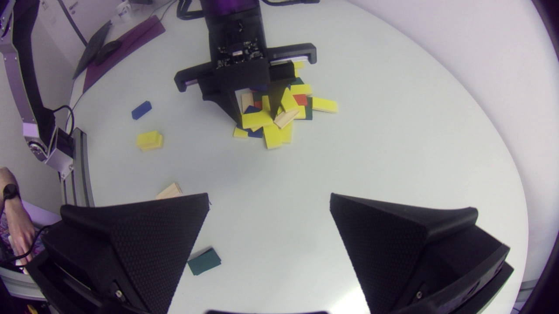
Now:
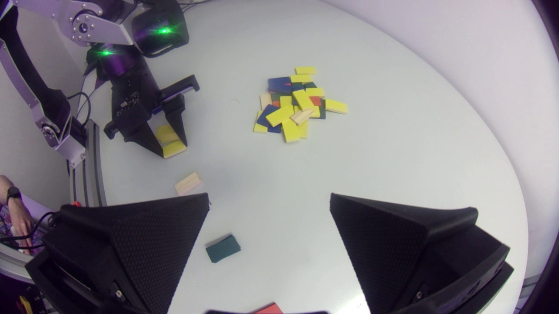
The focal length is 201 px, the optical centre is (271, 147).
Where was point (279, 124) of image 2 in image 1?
[260, 128]
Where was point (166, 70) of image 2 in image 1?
[148, 73]
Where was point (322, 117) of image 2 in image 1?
[308, 117]
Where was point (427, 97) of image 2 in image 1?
[426, 91]
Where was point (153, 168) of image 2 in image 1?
[136, 177]
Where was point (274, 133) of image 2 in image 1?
[255, 138]
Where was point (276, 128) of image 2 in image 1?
[257, 133]
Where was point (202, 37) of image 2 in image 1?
[185, 33]
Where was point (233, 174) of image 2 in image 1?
[212, 184]
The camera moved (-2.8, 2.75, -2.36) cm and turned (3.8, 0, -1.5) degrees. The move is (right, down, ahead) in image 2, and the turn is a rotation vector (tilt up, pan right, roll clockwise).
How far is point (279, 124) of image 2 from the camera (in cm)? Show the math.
Same point in image 1: (260, 128)
Lens distortion: small
With the camera's turn undone = (260, 128) rotated by (-3.8, 0, 1.5) degrees = (260, 141)
Parallax in x = 260 − 279 = -19 px
Pixels from centre = 260 − 271 = -11 px
Depth = (focal length × move right − pixels from centre × move ahead) / parallax = (201 × (-2.8) − (-11) × (-2.36)) / (-19) = (-562.8 − 25.96) / (-19) = -588.76 / (-19) = 31.0 cm
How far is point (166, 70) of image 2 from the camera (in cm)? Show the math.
Same point in image 1: (148, 73)
Lens distortion: too large to triangulate
Depth by eye ≈ 43.2 cm
